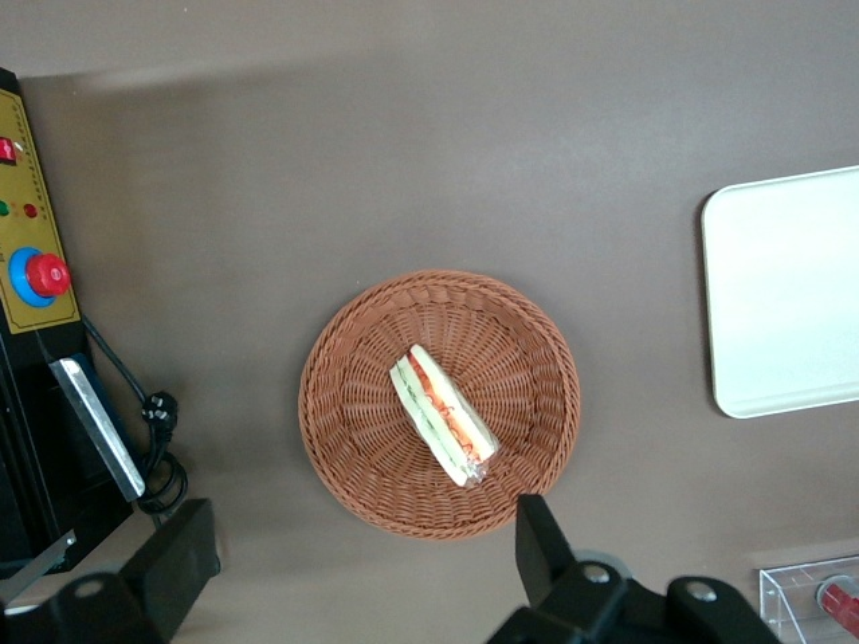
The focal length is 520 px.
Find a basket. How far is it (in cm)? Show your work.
Position in the image: (499, 348)
Opposite edges: (299, 404), (579, 404)
Size in pixels = 579 - 299 = 280 px
Physical size ≈ 28.9 cm
Depth = focal length × physical size / size in pixels = 520 × 28.9 / 280 = 53.7 cm
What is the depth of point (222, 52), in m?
0.534
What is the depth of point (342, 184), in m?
0.556
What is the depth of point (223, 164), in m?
0.550
